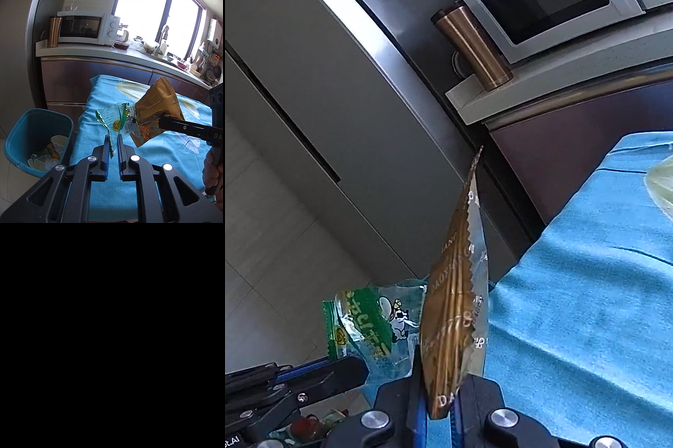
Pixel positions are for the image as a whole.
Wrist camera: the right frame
Q: Tell me how far it is between the gold-brown snack wrapper @ column 457, row 310 and the grey fridge @ column 323, row 74. Round it.
A: around 30 inches
Q: Is the grey fridge @ column 323, row 74 out past 50 inches from the camera? (yes/no)
A: no
Q: Give me the direct distance from the green wrapper @ column 372, row 326 to point column 235, row 396. Round it.
A: around 4 inches
Q: Work out how far point column 285, row 347 is from point column 259, row 329. Round it.
A: around 6 inches
Q: Is the gold-brown snack wrapper @ column 457, row 310 at a shallower depth than the green wrapper @ column 372, row 326? (yes/no)
A: yes
Q: What's the distance from my viewpoint to point column 285, row 347? Round it.
A: around 50 inches
Q: Nearer to camera: point column 348, row 338, or point column 542, row 149?
A: point column 348, row 338
